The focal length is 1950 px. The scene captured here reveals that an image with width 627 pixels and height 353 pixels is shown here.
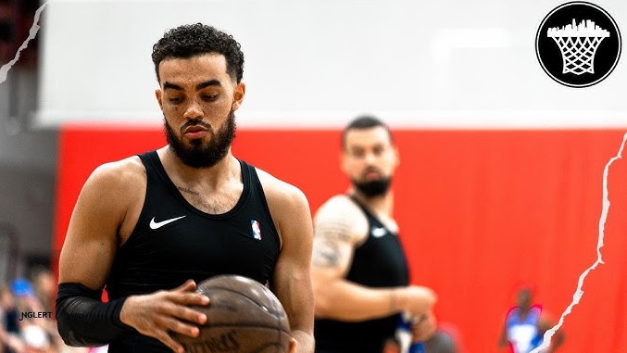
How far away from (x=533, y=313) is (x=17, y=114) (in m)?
8.76

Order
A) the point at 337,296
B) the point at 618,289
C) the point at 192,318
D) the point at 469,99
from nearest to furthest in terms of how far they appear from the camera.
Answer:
the point at 192,318
the point at 337,296
the point at 618,289
the point at 469,99

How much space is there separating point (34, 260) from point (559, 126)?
979 cm

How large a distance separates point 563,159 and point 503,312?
1.09 meters

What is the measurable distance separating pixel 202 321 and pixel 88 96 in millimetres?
11343

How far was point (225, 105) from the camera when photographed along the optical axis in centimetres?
470

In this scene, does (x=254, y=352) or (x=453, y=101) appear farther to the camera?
(x=453, y=101)

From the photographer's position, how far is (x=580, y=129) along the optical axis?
41.1 feet

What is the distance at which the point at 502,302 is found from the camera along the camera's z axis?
1296 cm

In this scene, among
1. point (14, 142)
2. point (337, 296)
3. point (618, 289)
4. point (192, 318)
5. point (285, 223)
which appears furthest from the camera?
point (14, 142)

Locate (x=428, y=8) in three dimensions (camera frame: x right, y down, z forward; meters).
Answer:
(0.81, -1.19, 13.80)

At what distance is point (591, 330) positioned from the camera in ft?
37.7

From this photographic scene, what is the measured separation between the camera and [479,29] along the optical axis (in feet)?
43.7

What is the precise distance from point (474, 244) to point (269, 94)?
2.06m

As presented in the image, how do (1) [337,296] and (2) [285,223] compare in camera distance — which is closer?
(2) [285,223]

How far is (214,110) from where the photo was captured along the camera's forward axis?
4644mm

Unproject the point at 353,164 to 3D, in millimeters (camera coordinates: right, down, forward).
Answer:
(199, -60, 9735)

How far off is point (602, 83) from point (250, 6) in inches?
134

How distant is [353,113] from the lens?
14211mm

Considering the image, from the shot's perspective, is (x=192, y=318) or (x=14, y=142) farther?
(x=14, y=142)

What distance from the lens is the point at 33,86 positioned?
20451 millimetres

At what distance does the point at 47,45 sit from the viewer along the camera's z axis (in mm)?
15014

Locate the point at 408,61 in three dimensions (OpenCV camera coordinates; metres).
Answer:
(0.69, -0.83, 14.06)
